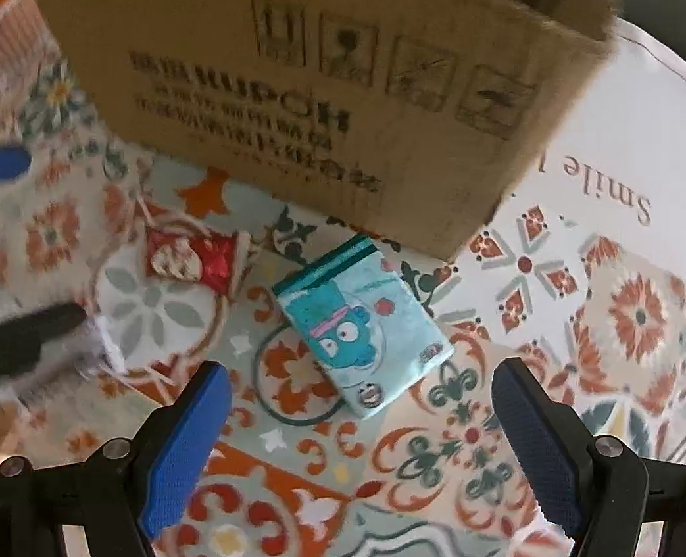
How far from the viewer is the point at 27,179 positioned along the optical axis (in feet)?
0.742

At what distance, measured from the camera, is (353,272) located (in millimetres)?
183

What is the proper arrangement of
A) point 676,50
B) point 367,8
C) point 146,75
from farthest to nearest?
point 676,50 > point 146,75 > point 367,8

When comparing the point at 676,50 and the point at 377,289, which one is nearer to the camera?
the point at 377,289

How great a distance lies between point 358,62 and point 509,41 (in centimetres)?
4.4

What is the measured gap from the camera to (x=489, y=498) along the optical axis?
0.590 ft

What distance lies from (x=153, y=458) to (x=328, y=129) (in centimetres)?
11.9

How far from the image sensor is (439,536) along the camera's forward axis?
17.4 cm

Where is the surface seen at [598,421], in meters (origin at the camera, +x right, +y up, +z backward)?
(0.146, -0.085, -0.190)

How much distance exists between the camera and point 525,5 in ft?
0.574

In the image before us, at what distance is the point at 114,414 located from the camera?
0.187m

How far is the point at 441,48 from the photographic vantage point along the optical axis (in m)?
0.087

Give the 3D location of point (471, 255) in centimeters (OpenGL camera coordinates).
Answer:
(7.1, 1.2, -21.7)

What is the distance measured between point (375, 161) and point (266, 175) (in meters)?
0.072

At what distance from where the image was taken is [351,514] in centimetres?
17.7

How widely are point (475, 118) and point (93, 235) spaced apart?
8.75 inches

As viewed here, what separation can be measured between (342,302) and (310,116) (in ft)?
0.267

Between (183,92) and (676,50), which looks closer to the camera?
(183,92)

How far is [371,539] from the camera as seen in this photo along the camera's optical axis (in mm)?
174

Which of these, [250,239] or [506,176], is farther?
[250,239]

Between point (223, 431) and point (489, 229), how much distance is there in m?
0.182

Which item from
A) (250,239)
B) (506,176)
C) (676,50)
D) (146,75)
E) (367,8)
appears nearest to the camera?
(367,8)

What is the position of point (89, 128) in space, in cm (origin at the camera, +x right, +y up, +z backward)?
(-18.6, 10.5, -23.8)
